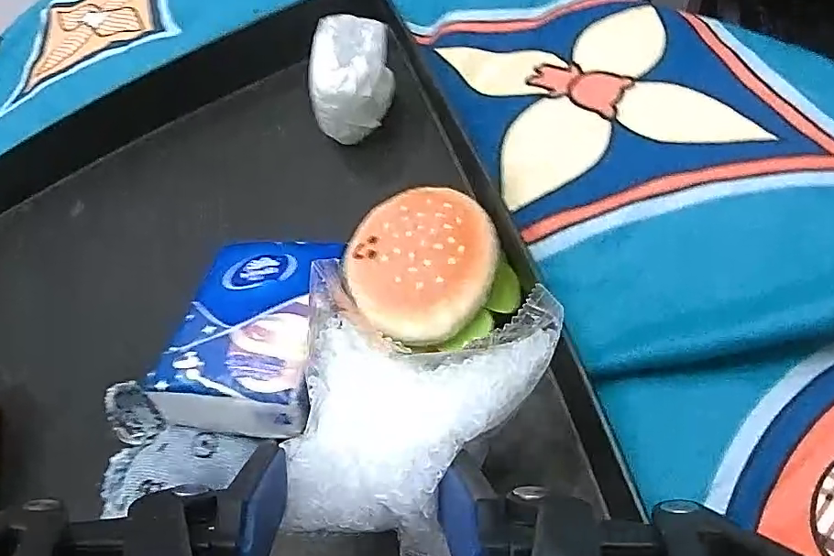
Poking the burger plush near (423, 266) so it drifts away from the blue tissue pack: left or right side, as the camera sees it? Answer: left
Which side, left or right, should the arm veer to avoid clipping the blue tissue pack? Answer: right
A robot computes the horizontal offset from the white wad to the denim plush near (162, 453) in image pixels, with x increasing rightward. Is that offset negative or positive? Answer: negative
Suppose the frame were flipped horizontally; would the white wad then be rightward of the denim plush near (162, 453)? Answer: no
